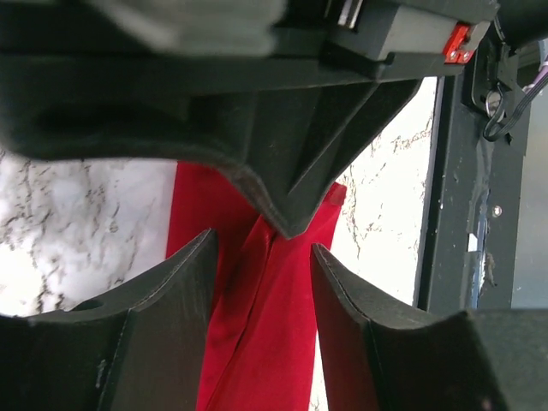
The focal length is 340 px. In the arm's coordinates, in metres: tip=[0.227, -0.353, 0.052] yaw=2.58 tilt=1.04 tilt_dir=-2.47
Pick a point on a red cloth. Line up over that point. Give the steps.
Red cloth: at (258, 368)
Spot straight below the gripper: (241, 250)
Error right in the image ≈ 0.014 m
Error up in the image ≈ -0.064 m
Image right, in the arm's axes = (cos(yaw), sin(yaw)) = (cos(2.58), sin(2.58)) = (-0.846, 0.533)
Image up, in the arm's axes = (-sin(yaw), cos(yaw)) = (-0.533, -0.846)
Move = error right × image right + error up × image up = 0.014 × (-0.846, 0.533) + (-0.064) × (-0.533, -0.846) = (0.022, 0.062) m
New position = tip + move = (0.227, -0.353) + (0.022, 0.062) = (0.249, -0.291) m
Distance to move = √(0.022² + 0.062²) = 0.066 m
Lined up before moving (within 0.02 m)? 0.066 ≥ 0.02, so no
